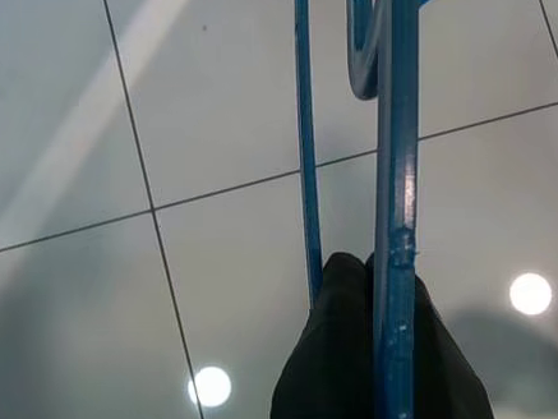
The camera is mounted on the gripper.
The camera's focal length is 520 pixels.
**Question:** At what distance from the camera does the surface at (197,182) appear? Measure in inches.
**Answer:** 28.6 in

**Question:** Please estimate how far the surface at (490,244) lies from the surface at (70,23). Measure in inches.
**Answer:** 26.5 in

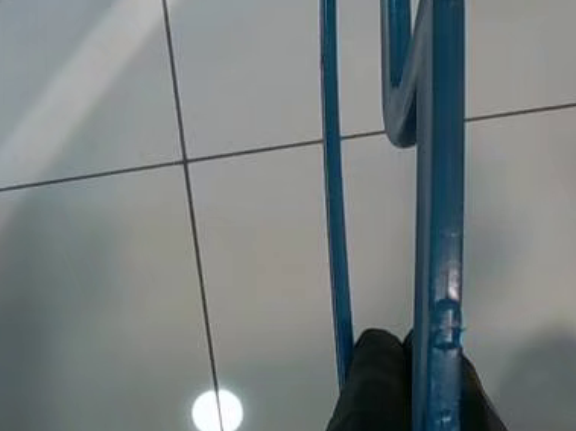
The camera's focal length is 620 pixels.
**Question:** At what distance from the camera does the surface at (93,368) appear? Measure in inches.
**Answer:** 27.5 in

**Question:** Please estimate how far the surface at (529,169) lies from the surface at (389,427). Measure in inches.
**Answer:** 24.4 in

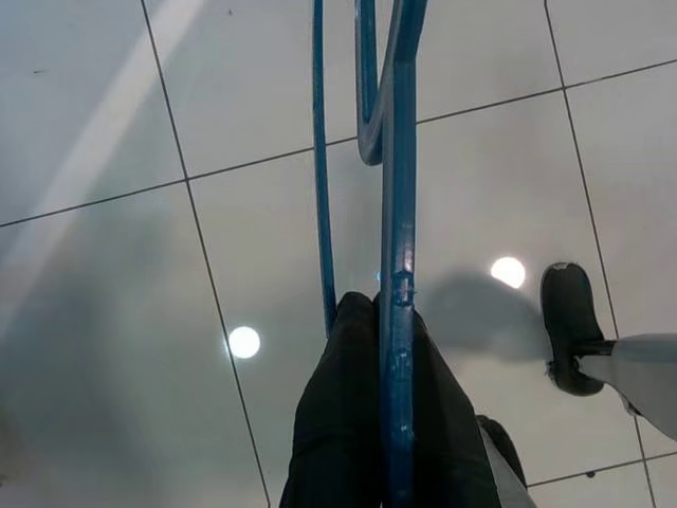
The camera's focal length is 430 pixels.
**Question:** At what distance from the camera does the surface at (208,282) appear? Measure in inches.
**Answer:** 26.4 in

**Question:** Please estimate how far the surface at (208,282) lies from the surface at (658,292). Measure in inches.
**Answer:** 27.3 in

